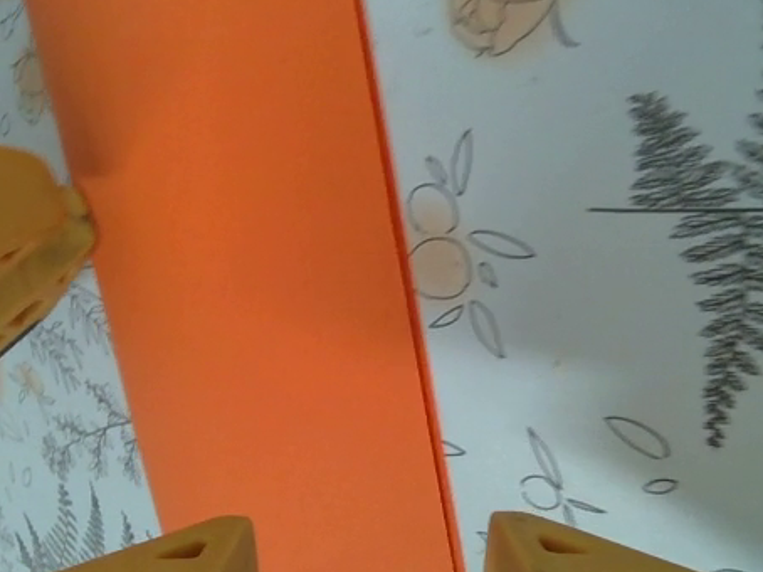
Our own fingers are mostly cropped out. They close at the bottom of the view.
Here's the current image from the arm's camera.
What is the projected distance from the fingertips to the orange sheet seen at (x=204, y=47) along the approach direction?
approximately 0.072 m

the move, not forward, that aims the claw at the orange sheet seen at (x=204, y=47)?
left: 0.033 m, up: 0.060 m

